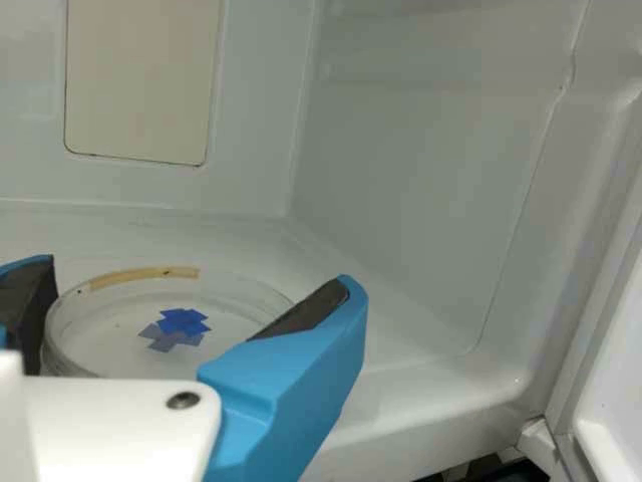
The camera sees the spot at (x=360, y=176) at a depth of 33.2cm.
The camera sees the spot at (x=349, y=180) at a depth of 34.5cm.
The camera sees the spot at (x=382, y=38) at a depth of 31.5cm.
